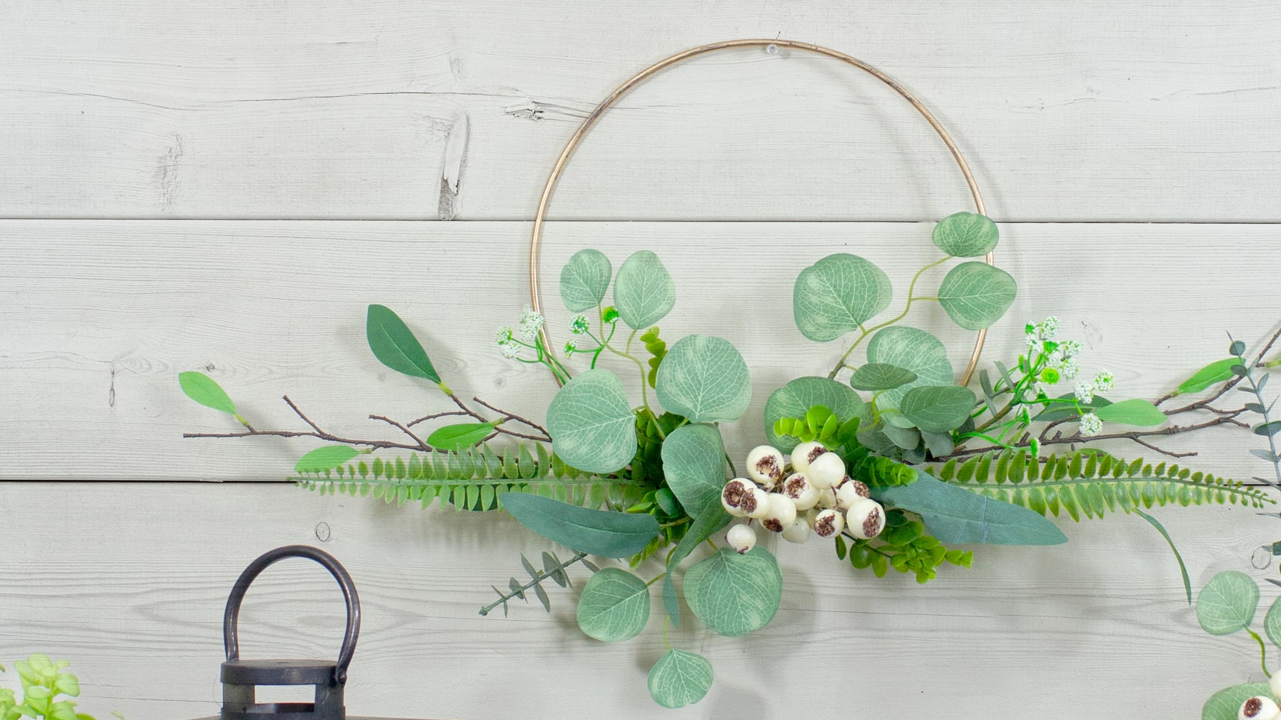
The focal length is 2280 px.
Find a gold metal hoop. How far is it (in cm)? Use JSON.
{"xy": [716, 48], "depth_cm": 126.8}
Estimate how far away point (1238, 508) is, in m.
1.26
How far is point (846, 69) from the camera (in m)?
1.27
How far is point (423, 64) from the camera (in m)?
1.28
